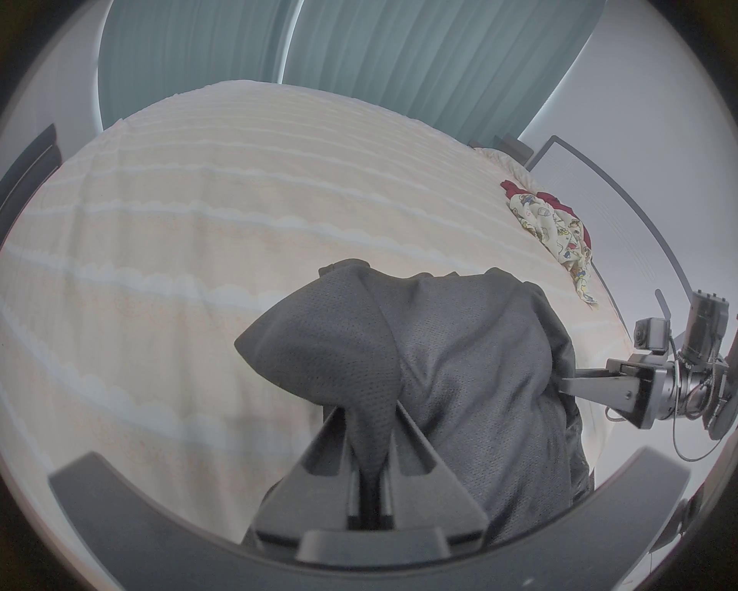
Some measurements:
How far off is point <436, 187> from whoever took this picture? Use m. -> About 0.311 m.
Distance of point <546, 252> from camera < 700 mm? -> yes
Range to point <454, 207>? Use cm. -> Somewhere near 29.0 cm.
